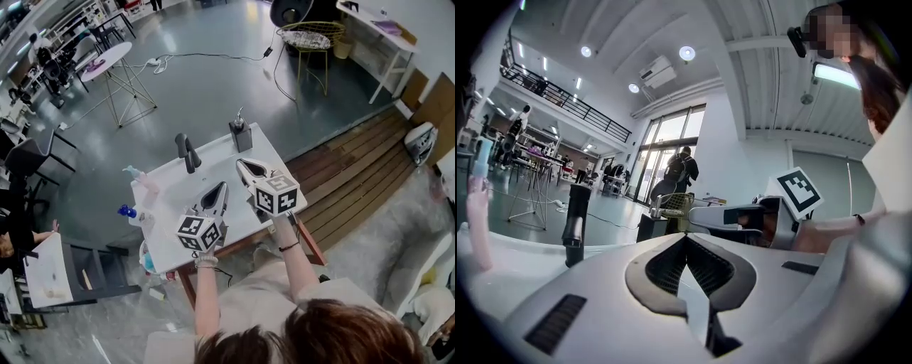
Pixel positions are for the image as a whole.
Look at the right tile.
Query: Range to the point at (703,188) in meters? Round it. Digits only.
Result: 2.6
Query: Range to the point at (769,155) in meters? Round it. Digits only.
Result: 1.9
Query: Range to the point at (661,103) in meters? Round it. Digits only.
Result: 4.4
